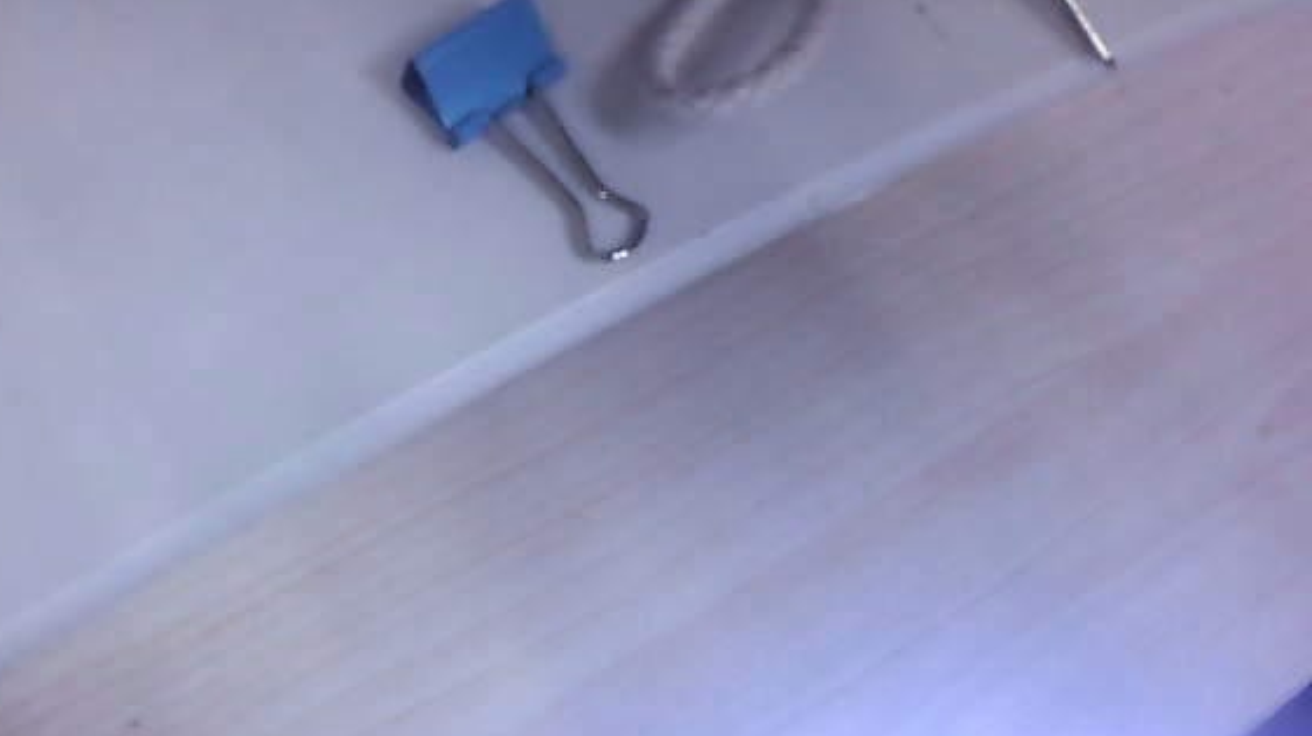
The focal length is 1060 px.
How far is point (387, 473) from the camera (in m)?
0.236
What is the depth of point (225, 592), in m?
0.224
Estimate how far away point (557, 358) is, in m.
0.249
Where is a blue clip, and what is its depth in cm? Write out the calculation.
Position in the image: (494, 64)
Edge pixels: (459, 29), (604, 260)
Span in the image = √((604 - 459)² + (260 - 29)²) = 273 px
Physical span ≈ 4.6 cm
Distance from the camera = focal length · physical span / span in the image = 1060 · 4.6 / 273 = 17.9 cm
